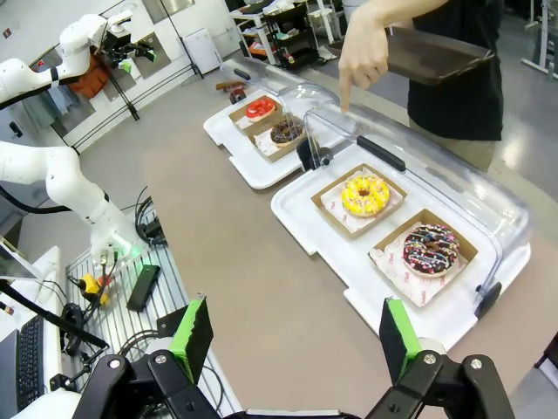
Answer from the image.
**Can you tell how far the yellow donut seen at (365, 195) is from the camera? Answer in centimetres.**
It's 61.2 centimetres away.

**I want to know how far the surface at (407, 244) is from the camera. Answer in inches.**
Somewhere near 19.3 inches.

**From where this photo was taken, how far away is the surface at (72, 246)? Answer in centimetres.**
Close to 228.9 centimetres.

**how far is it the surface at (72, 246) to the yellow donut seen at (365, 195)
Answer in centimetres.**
roughly 257.0 centimetres

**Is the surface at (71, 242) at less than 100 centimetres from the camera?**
no

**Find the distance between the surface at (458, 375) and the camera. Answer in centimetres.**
It's roughly 8.3 centimetres from the lens.

